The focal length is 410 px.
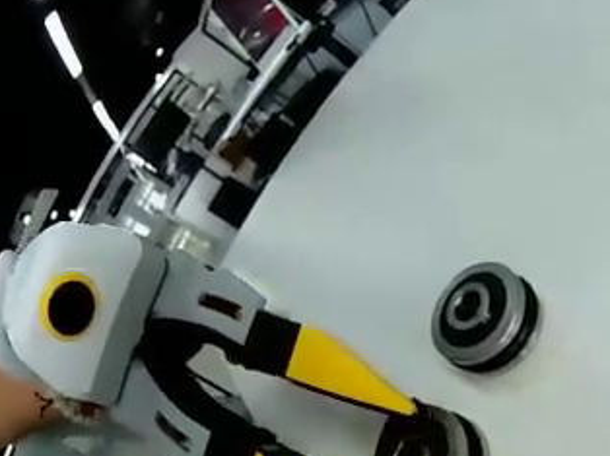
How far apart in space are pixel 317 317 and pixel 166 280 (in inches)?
4.98

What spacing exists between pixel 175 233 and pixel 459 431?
5.32 m

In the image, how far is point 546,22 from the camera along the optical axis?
0.827 ft

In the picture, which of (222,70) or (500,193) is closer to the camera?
(500,193)

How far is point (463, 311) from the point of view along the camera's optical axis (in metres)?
0.14

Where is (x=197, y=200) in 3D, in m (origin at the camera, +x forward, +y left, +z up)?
(4.098, 1.109, 0.284)

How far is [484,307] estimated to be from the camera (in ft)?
0.43

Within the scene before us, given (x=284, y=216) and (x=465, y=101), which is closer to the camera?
(x=465, y=101)

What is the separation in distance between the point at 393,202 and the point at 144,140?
3.79 m

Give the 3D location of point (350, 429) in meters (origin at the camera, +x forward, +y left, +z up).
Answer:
(0.189, -0.018, -0.101)

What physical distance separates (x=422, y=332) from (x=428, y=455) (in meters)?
0.07

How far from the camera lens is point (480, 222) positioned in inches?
7.54

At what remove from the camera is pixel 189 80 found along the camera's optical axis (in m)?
5.52

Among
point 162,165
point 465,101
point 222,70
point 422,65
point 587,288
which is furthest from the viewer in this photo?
point 222,70

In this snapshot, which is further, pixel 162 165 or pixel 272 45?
pixel 162 165

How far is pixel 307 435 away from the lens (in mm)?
216

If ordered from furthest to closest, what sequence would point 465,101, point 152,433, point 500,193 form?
point 465,101, point 500,193, point 152,433

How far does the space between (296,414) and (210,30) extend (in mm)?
6145

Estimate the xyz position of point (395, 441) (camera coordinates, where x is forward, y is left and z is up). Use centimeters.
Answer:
(13.3, -2.9, -7.8)

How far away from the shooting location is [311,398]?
23.2 cm

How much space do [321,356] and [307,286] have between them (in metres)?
0.18

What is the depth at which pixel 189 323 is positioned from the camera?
17.0cm

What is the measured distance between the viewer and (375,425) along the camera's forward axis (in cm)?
17.5
